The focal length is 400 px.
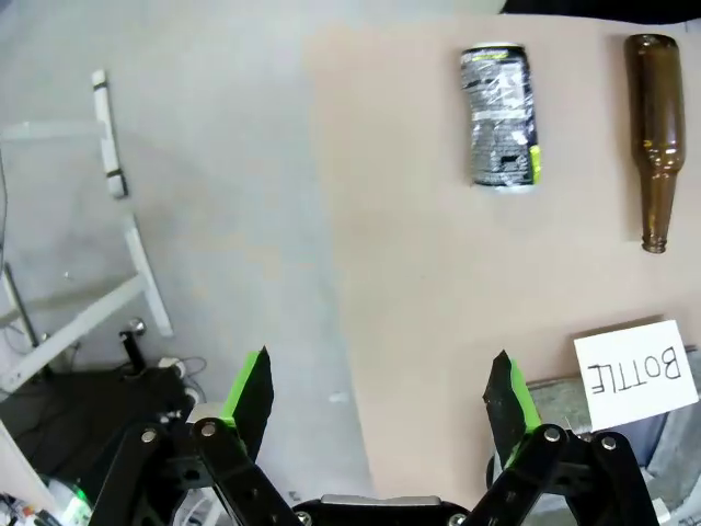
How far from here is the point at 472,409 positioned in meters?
0.394

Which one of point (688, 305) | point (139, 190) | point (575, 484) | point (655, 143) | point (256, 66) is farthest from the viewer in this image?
point (139, 190)

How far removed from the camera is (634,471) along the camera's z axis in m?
0.075

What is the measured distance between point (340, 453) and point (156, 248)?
114.5 cm

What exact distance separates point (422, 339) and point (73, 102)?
164.0 centimetres

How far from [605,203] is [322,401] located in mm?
1393

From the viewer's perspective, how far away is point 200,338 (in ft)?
4.893

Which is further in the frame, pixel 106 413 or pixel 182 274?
pixel 182 274

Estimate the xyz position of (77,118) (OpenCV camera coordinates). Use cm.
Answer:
(-109.9, -60.3, 125.0)

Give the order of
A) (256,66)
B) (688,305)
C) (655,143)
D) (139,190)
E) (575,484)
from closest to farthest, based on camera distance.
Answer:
1. (575,484)
2. (655,143)
3. (688,305)
4. (256,66)
5. (139,190)

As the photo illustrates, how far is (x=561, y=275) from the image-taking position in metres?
0.336

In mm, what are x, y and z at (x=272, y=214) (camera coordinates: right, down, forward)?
(-260, -182, 1299)

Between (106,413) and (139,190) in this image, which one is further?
(139,190)

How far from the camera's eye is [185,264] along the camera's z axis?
1.397 meters

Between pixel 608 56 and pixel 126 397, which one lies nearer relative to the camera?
pixel 608 56

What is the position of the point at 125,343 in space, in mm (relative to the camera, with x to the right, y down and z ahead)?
(-928, 308, 1441)

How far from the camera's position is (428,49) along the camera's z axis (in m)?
0.288

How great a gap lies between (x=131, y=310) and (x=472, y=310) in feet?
4.973

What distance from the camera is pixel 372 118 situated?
31.3 cm

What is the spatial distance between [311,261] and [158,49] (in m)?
0.949

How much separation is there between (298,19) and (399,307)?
1106 mm

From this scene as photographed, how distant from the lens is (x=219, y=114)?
1.204 m

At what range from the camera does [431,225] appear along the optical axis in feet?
1.103
